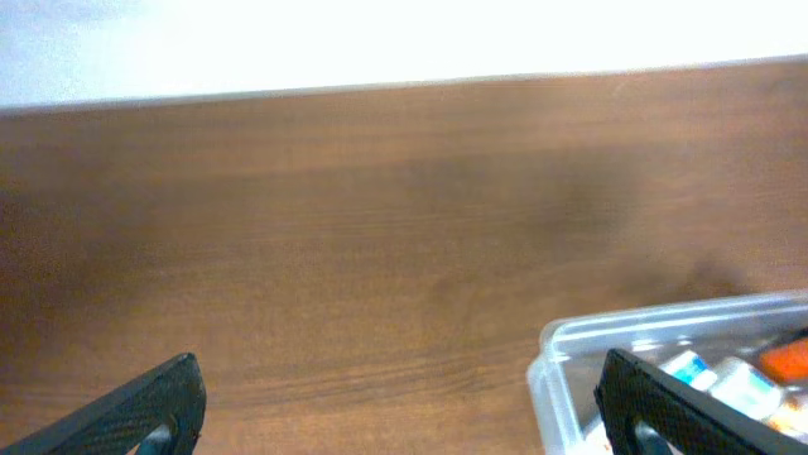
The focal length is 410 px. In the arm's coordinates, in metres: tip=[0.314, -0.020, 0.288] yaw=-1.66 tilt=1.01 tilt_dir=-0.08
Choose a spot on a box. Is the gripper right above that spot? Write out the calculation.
Box: pixel (722, 327)
Going straight down, the gripper lands at: (405, 453)
Gap right in the image ≈ 0.284 m
Gap up in the image ≈ 0.098 m
Image right, in the arm's axes = (cos(yaw), sin(yaw)) = (cos(-1.66), sin(-1.66)) = (-0.089, -0.996)
Image up, in the arm's axes = (-sin(yaw), cos(yaw)) = (0.996, -0.089)
Move = gap right * image right + gap up * image up = 0.284 * (-0.089, -0.996) + 0.098 * (0.996, -0.089) = (0.072, -0.292) m
Goal = tip + move = (0.314, -0.020) + (0.072, -0.292) = (0.386, -0.312) m
Distance to move = sqrt(0.072^2 + (-0.292)^2) = 0.301 m
Lined up (within 0.02 m)? 0.301 >= 0.02, so no
